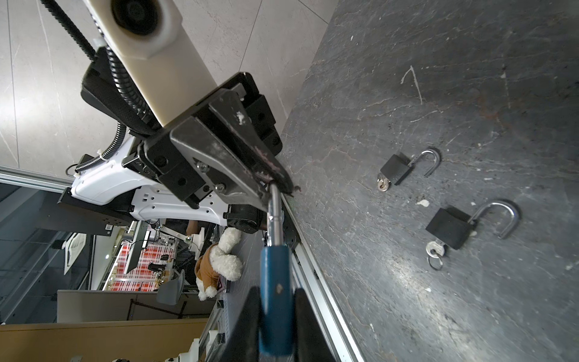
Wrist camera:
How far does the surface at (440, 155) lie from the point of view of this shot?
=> Approx. 24.0 centimetres.
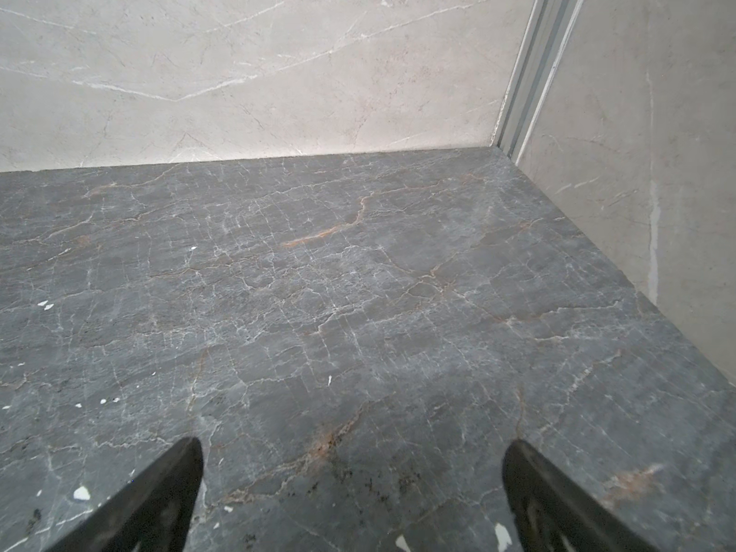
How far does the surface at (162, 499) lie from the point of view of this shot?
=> Approx. 7.1 centimetres.
